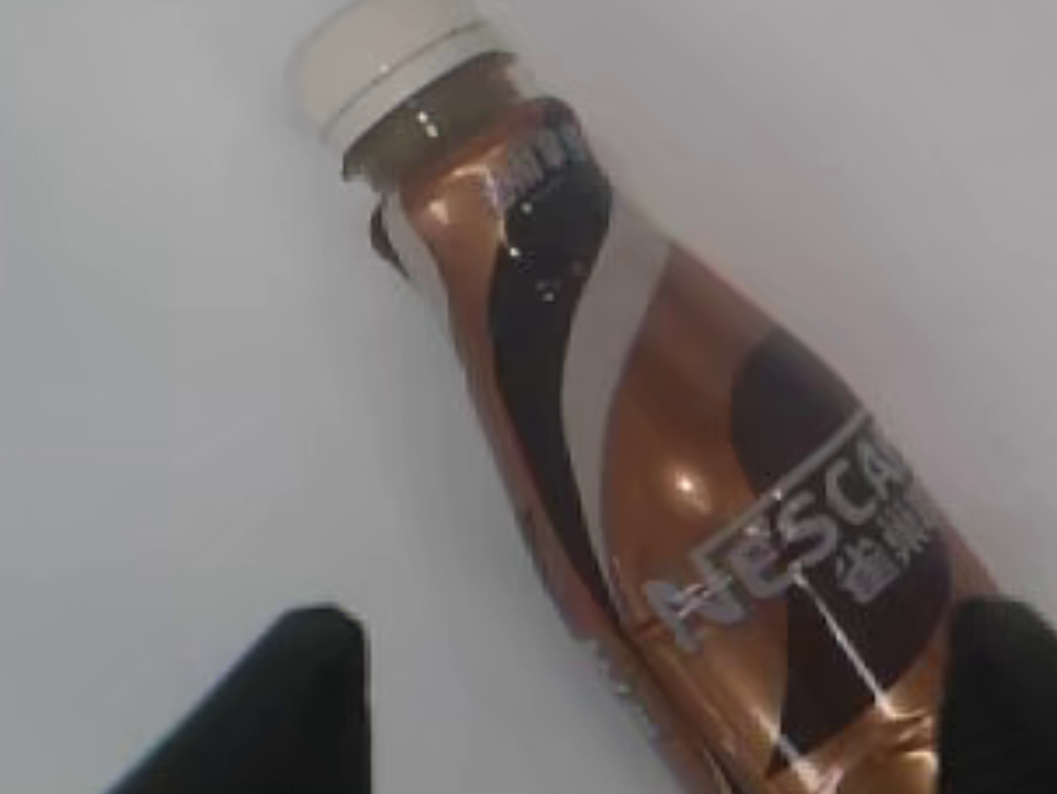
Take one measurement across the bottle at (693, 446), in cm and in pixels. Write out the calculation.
True size ≈ 5.1 cm
Edge pixels: (536, 561), (813, 359)
Size in the image = sqrt((813 - 536)^2 + (561 - 359)^2) = 343 px
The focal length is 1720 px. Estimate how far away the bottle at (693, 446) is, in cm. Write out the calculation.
Distance from the camera = focal length * true size / size in the image = 1720 * 5.1 / 343 = 25.6 cm
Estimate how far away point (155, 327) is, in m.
0.295
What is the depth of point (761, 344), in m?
0.256
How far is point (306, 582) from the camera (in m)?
0.294
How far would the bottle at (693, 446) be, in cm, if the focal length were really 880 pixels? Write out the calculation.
Distance from the camera = focal length * true size / size in the image = 880 * 5.1 / 343 = 13.1 cm
